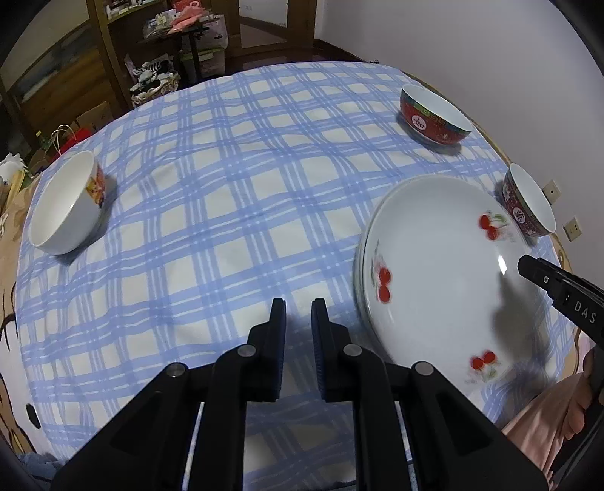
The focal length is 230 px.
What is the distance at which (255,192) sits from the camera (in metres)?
0.209

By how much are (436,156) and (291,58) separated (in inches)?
71.37

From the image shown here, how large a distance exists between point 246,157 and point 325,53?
2.067 m

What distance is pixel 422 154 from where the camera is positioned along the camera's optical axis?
247mm

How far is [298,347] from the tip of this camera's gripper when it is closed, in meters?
0.051

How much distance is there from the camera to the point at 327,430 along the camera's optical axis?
129 millimetres

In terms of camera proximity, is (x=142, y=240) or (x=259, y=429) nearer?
(x=259, y=429)

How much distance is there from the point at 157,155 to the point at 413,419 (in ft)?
1.048

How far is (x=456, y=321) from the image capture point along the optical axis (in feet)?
0.531

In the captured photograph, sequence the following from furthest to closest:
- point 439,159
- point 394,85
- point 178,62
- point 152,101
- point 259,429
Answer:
point 178,62, point 394,85, point 152,101, point 439,159, point 259,429

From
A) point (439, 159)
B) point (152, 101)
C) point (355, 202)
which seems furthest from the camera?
point (152, 101)

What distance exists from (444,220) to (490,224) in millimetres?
57

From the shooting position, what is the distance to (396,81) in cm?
35.2

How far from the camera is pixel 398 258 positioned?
0.184m

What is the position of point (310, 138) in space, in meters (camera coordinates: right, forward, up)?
(0.013, 0.248, 0.124)

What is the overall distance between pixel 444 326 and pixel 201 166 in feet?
0.902

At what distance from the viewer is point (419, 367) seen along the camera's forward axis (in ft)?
0.215

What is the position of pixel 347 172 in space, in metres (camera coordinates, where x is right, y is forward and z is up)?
(0.048, 0.218, 0.072)

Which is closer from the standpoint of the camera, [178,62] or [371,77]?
[371,77]

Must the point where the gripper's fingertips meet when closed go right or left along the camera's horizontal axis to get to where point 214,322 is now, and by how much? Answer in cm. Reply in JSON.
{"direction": "left", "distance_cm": 6.6}

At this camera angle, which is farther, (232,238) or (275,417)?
(232,238)

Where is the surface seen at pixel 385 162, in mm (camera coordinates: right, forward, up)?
(94, 228, 90)

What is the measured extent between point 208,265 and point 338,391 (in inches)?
6.05

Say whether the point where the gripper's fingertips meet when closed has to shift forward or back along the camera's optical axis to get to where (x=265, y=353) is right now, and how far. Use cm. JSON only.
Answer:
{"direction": "back", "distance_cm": 5.4}

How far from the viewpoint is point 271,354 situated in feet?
0.249

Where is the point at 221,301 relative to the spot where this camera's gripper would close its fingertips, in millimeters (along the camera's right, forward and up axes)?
(-62, 44, -10)

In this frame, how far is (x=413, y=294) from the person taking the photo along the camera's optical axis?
174 mm
